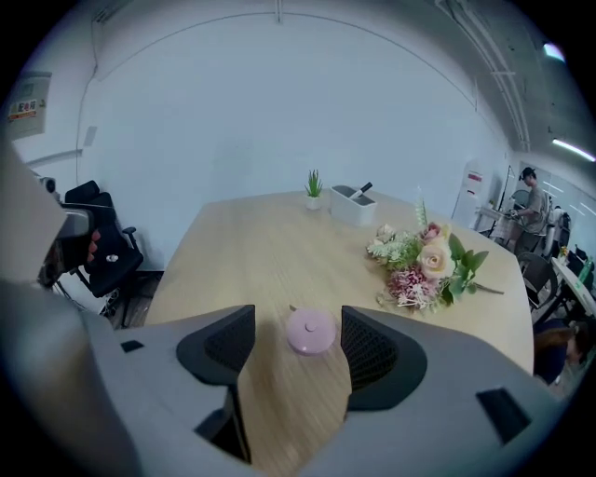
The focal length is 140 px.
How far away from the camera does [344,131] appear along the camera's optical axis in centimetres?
81.2

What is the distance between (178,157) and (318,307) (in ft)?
3.833

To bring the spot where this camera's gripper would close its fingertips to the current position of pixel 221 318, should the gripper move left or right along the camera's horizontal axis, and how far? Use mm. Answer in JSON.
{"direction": "left", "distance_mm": 36}

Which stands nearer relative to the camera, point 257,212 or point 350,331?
point 350,331

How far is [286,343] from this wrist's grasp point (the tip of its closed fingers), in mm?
62

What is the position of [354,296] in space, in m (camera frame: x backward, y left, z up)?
(-0.177, -0.078, -0.081)

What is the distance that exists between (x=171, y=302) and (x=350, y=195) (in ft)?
1.677

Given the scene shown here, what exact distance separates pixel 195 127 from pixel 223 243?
928 millimetres

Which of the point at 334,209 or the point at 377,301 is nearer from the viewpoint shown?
the point at 377,301

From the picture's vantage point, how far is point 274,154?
82.1 centimetres

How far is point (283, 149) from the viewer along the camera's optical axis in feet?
2.681

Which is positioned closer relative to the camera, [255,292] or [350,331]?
[350,331]

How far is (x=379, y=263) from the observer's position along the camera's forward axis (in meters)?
0.233

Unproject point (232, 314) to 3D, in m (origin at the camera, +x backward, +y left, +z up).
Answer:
(-0.076, 0.040, -0.047)

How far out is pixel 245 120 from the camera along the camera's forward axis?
0.690m

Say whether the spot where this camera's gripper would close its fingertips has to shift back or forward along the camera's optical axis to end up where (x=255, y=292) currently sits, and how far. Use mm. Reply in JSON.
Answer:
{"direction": "forward", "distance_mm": 82}

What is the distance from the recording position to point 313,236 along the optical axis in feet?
1.073

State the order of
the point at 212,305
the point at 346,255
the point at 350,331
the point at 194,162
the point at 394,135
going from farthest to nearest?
1. the point at 394,135
2. the point at 194,162
3. the point at 346,255
4. the point at 212,305
5. the point at 350,331

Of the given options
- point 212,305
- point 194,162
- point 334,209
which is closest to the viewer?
point 212,305

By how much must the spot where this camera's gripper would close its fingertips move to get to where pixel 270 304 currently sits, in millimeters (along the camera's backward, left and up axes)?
(-65, 28, -33)

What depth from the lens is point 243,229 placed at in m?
0.365

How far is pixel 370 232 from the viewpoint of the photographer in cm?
33.9

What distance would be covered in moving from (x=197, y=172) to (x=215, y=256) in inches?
34.02

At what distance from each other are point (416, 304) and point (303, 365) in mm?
147

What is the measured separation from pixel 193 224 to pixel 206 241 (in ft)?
0.529

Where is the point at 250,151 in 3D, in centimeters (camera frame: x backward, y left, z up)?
(-78.7, 29.4, 54.9)

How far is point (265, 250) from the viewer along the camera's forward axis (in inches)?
11.06
